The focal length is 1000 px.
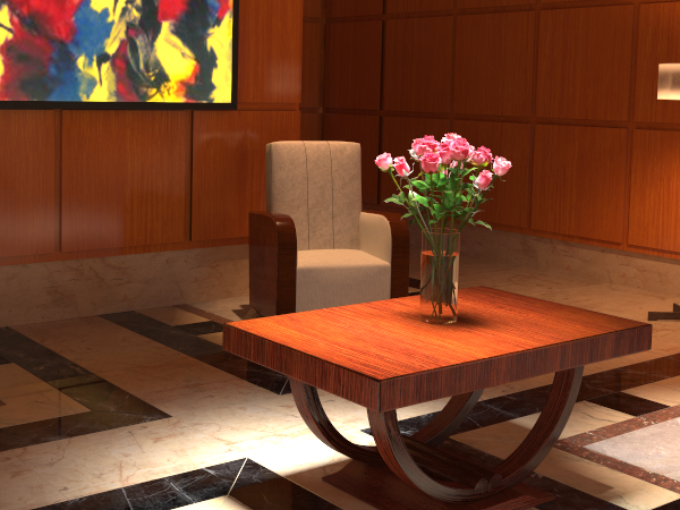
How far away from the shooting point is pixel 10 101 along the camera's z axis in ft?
16.0

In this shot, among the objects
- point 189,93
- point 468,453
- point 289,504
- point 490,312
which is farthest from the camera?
point 189,93

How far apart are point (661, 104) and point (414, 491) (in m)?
4.07

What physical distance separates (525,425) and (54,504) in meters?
1.80

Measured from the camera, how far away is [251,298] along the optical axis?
18.3 feet

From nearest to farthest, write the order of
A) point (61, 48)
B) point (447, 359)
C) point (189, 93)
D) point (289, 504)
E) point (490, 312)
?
point (447, 359)
point (289, 504)
point (490, 312)
point (61, 48)
point (189, 93)

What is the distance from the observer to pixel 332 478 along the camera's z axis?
130 inches

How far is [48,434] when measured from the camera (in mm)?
3622

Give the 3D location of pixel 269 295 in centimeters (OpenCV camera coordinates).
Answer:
(-37, 21, 526)

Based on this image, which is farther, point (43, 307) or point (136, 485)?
point (43, 307)

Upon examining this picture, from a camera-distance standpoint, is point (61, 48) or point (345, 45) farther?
point (345, 45)

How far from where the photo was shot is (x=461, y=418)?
3545 mm

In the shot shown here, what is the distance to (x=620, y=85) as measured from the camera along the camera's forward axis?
6.62m

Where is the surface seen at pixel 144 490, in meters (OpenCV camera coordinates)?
(-0.61, 0.73, 3.18)

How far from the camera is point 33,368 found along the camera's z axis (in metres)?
4.42

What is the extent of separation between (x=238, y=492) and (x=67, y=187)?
2.55 m

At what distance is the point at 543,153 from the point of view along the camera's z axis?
7.16 meters

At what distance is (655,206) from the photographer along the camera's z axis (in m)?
6.52

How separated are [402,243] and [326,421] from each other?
7.54 feet

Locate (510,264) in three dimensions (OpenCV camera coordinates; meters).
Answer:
(1.25, 0.06, 7.52)

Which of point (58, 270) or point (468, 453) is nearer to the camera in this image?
point (468, 453)

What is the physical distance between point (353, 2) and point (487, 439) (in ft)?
18.4

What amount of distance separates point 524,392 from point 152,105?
8.15ft
